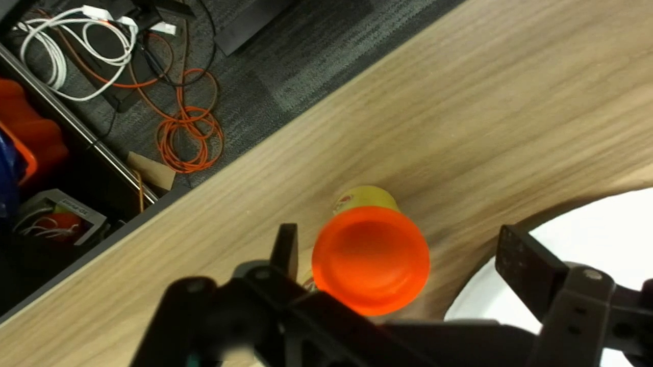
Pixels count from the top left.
Operator: Distance from pixel (413, 317) to pixel (217, 200), in inches?
Robot: 5.5 inches.
Operator: Determine whether pixel (426, 19) is located at a distance greater than 100 inches from the camera. True or false?
Robot: False.
Operator: What is the depth value of pixel (527, 192), in inches?
Robot: 8.0 inches.
Operator: From the camera's point of view, is pixel (413, 317) more than 7 inches away? True or false?
Robot: True.
Operator: Quick one: how much further out is pixel (112, 319) than pixel (531, 57), in inches?
Robot: 2.7 inches.
